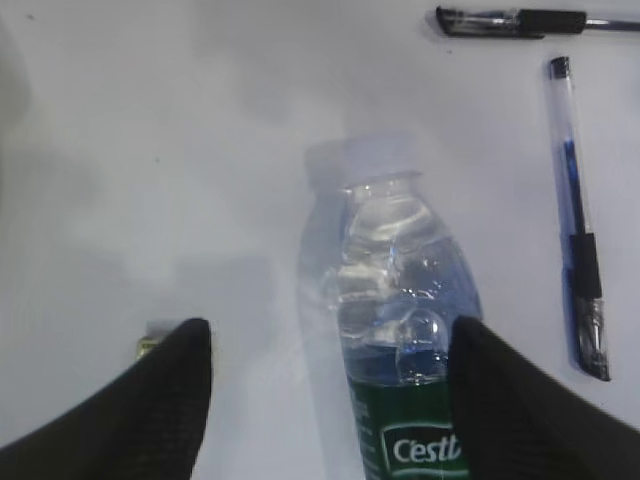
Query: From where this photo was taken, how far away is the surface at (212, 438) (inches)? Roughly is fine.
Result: 9 in
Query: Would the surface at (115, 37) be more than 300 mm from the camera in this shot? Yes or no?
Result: no
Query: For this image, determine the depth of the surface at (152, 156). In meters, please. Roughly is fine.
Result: 0.23 m
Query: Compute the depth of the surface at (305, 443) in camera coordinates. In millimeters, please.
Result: 223 mm
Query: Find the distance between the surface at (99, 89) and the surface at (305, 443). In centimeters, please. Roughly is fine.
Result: 19 cm
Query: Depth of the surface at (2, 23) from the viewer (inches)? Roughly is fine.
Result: 9 in
